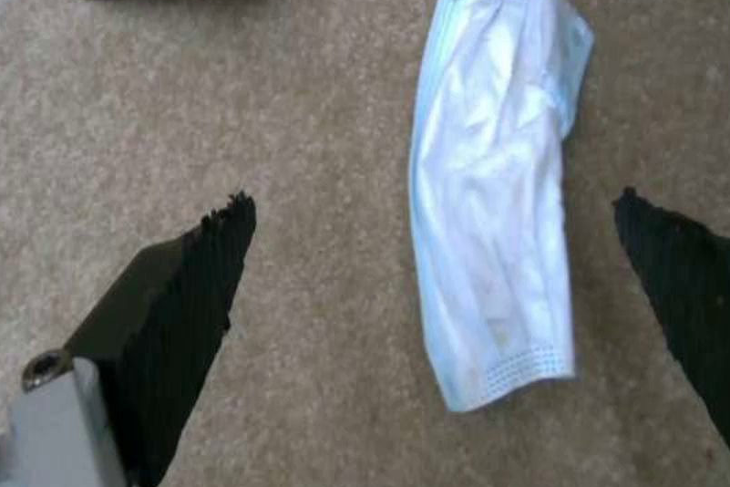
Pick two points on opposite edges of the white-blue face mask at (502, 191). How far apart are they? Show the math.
Actual size ≈ 6.3 cm
Opposite edges: (408, 186), (562, 195)
Apparent size = √((562 - 408)² + (195 - 186)²) = 154 px
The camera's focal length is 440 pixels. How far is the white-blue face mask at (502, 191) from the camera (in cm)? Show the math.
Distance = focal length · actual size / apparent size = 440 · 6.3 / 154 = 18.0 cm
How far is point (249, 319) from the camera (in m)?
0.195
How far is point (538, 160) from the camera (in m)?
0.179
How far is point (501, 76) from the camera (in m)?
0.191
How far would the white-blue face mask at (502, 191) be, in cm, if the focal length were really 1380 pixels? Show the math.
Distance = focal length · actual size / apparent size = 1380 · 6.3 / 154 = 56.5 cm
